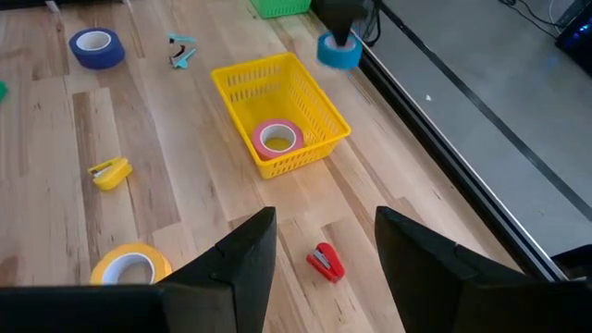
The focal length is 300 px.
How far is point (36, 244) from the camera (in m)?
0.286
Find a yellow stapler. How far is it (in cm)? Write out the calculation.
Position in the image: (109, 173)
Edges: (106, 161), (117, 186)
Size in pixels = √((117 - 106)² + (186 - 161)²) = 27 px
Physical size ≈ 3.0 cm
Depth = focal length × physical size / size in pixels = 300 × 3.0 / 27 = 33.3 cm
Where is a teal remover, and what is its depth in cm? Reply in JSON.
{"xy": [182, 50], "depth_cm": 45.2}
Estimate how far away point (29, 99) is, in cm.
37.8
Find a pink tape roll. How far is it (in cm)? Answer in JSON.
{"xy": [276, 138], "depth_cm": 37.8}
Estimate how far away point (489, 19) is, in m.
2.381
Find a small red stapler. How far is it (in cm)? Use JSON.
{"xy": [324, 264], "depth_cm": 29.6}
